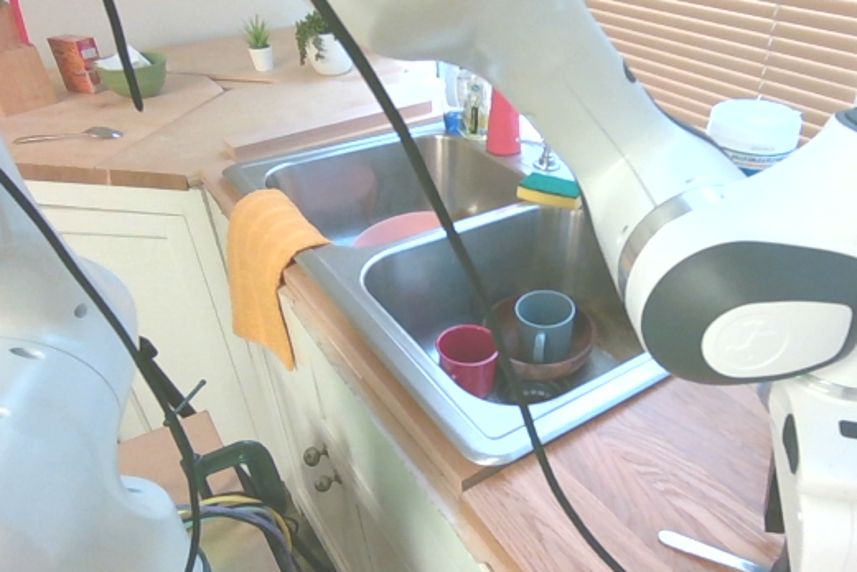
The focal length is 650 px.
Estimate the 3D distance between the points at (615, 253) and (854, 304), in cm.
12.1
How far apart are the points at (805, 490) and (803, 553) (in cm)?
4.0
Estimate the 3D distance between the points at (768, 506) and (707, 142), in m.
0.301
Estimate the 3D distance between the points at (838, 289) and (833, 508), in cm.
12.9
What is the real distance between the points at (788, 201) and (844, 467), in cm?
14.3
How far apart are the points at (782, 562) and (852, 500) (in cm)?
13.5
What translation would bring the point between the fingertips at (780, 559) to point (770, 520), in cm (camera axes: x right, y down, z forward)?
0.2, -2.3, 2.4
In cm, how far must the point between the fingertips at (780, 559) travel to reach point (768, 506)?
4.0
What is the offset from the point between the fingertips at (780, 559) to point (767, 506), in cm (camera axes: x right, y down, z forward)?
-0.4, -3.6, 1.6
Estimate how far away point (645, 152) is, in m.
0.381
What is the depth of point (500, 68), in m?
0.328
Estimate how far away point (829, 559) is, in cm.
35.0
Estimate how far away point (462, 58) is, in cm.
27.5
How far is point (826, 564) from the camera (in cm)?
35.2
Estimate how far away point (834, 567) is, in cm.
35.2
